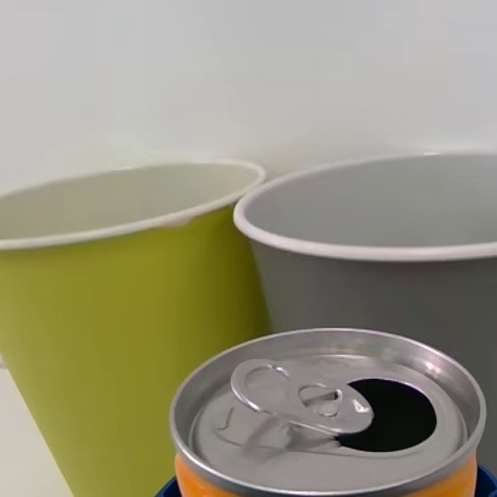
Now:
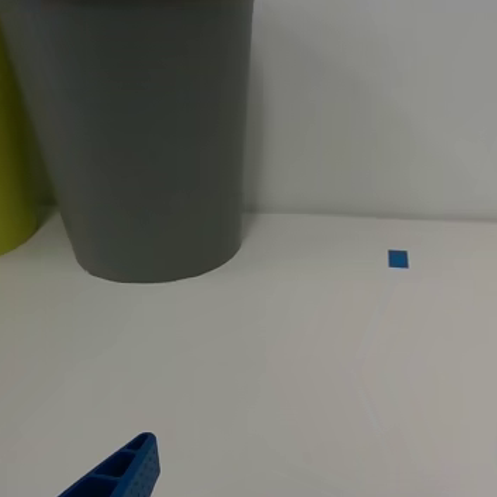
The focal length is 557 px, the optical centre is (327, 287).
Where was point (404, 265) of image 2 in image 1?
out of view
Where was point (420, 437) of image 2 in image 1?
out of view
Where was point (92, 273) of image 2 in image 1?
out of view
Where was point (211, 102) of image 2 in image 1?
out of view
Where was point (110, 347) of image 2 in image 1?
out of view
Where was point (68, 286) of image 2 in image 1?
out of view
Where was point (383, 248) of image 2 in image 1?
out of view
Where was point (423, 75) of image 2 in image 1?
out of view
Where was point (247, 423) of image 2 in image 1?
out of view
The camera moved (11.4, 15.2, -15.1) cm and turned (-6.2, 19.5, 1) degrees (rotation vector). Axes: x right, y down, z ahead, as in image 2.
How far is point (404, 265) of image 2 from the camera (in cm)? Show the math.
In image 1: out of view, so can't triangulate
Estimated depth ~ 54.6 cm
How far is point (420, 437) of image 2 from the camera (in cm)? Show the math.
In image 1: out of view, so can't triangulate
Estimated depth ~ 33.9 cm
